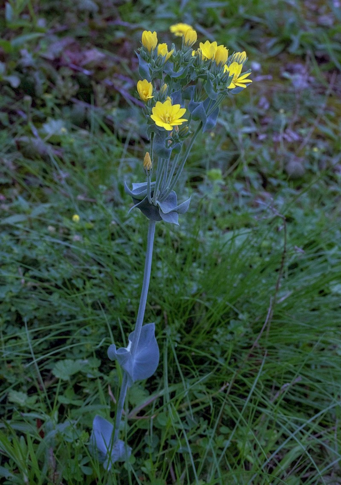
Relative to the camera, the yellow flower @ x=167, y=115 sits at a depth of 11.5 inches.
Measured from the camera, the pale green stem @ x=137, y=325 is 13.3 inches away.
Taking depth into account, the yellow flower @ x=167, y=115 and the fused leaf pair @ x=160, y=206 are 1.9 inches apart.
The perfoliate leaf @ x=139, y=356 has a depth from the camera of 13.9 inches.
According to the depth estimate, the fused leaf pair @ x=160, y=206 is 12.3 inches from the camera.
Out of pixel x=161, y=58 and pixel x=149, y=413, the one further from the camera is pixel x=149, y=413.
